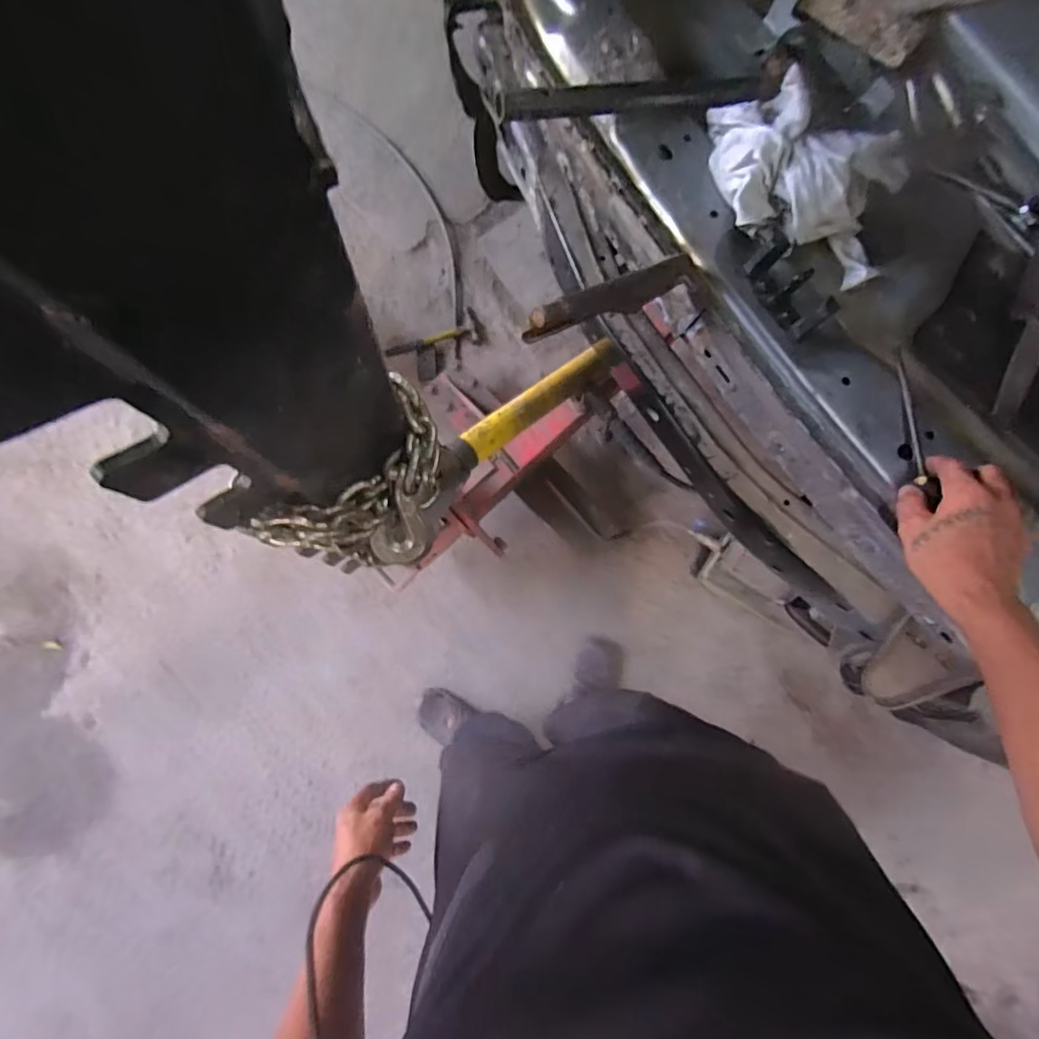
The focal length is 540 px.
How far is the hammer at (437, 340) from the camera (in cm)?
140.8
